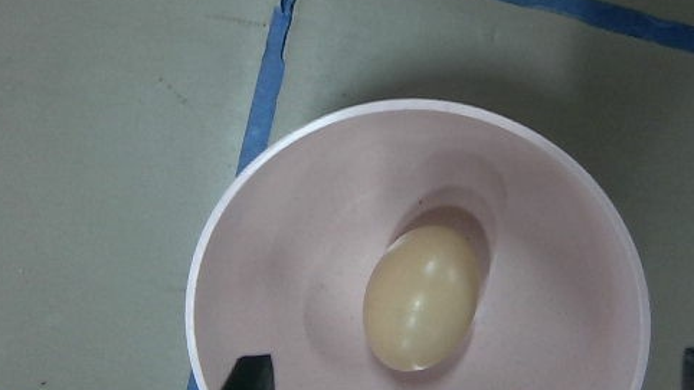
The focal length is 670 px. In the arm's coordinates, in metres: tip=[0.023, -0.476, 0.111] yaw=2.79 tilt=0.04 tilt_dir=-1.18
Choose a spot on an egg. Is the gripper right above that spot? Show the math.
Egg: pixel (422, 287)
Where the gripper would land: (462, 263)
Gap right in the picture ≈ -0.015 m
Gap up in the picture ≈ -0.008 m
Picture right, in the arm's axes = (cos(yaw), sin(yaw)) = (cos(2.79), sin(2.79)) = (-0.939, 0.344)
Picture up, in the arm's axes = (-sin(yaw), cos(yaw)) = (-0.344, -0.939)
Move = gap right × picture right + gap up × picture up = -0.015 × (-0.939, 0.344) + (-0.008) × (-0.344, -0.939) = (0.017, 0.002) m
Target = tip + move = (0.023, -0.476) + (0.017, 0.002) = (0.040, -0.474) m
Length of the move = √(0.017² + 0.002²) = 0.017 m
Lined up (within 0.02 m)? 0.017 < 0.02, so yes
